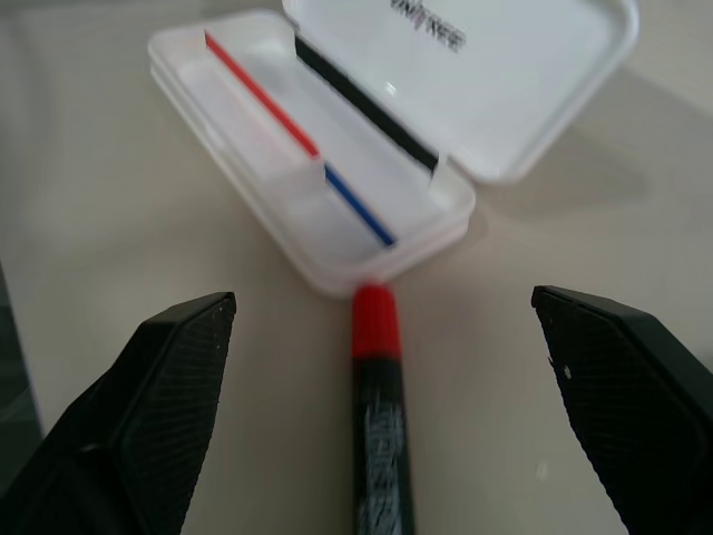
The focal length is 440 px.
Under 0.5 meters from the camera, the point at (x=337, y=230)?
Yep
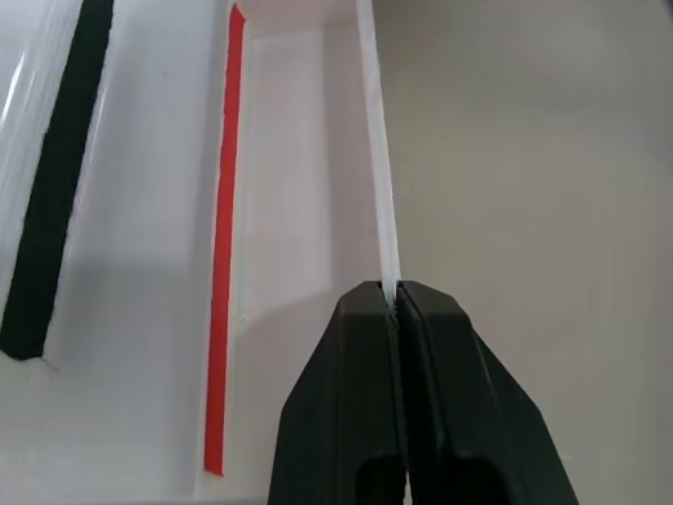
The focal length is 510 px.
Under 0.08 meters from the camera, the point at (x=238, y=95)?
Nope
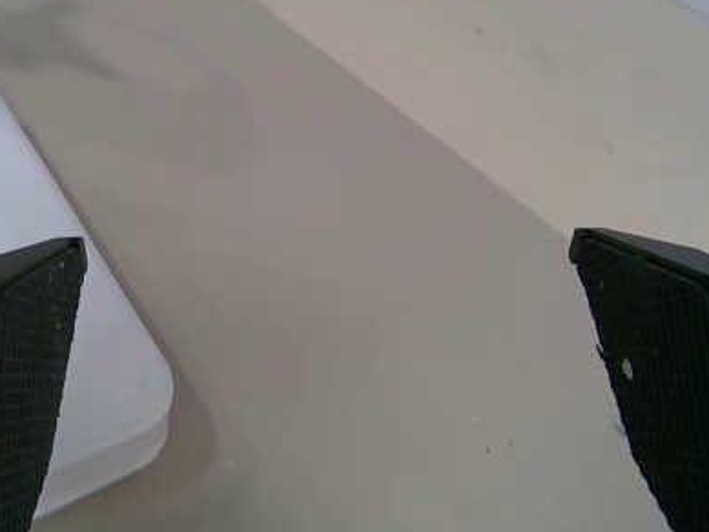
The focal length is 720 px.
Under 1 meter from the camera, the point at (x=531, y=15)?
Yep
